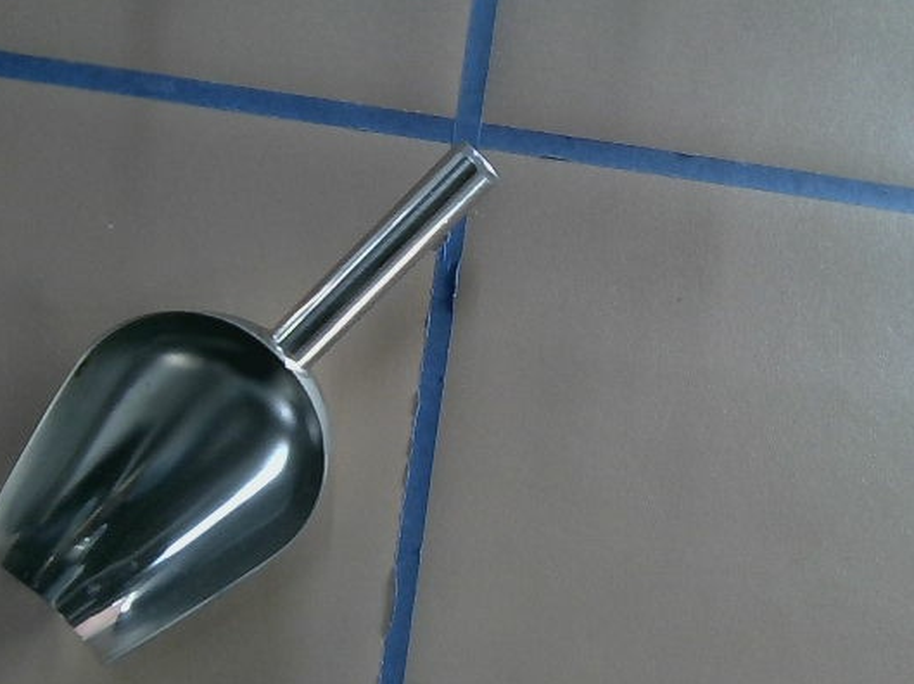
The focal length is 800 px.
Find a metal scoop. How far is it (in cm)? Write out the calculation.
Location: (168, 479)
Endpoints: (49, 601), (459, 147)
Size in the image = √((459 - 49)² + (601 - 147)²) = 612 px
Actual size ≈ 23.1 cm
Depth = focal length · actual size / size in the image = 800 · 23.1 / 612 = 30.2 cm
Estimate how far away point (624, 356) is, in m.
0.33
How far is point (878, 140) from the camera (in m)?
0.33
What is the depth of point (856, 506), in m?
0.33
